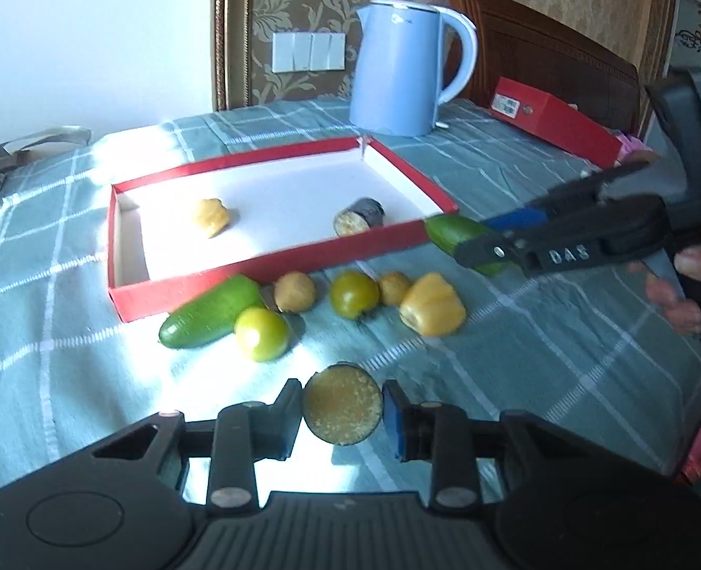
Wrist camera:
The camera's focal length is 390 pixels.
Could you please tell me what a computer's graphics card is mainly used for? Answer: Rendering images and video
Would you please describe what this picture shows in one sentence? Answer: A black gripper holds a round, dark-edged piece over a table with a checked cloth, where various fruit- and vegetable-like items lie in and around a shallow red-edged tray, with a second gripper and a blue kettle also in view.
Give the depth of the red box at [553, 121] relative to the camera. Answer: It's roughly 64.7 centimeters from the lens.
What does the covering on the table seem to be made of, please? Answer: It seems to be made of woven fabric.
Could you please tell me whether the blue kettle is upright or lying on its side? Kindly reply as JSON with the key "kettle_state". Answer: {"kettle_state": "upright"}
